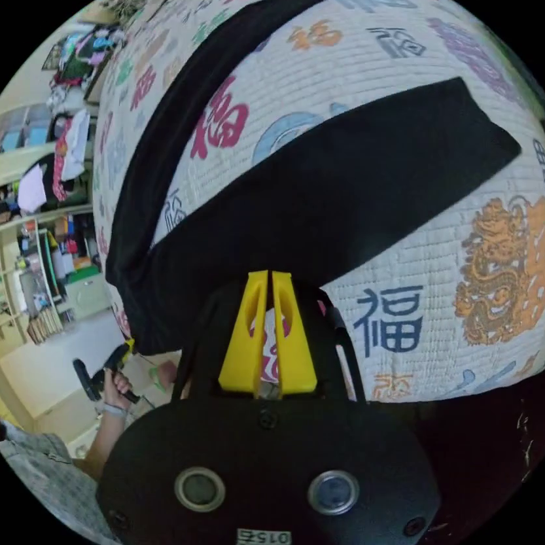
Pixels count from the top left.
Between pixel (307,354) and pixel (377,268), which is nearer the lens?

pixel (307,354)

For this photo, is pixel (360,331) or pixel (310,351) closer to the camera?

pixel (310,351)

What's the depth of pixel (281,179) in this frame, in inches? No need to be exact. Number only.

5

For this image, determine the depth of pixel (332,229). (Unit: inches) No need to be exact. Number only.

5

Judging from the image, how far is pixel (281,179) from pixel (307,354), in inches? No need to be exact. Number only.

5

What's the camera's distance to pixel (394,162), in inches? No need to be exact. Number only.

4

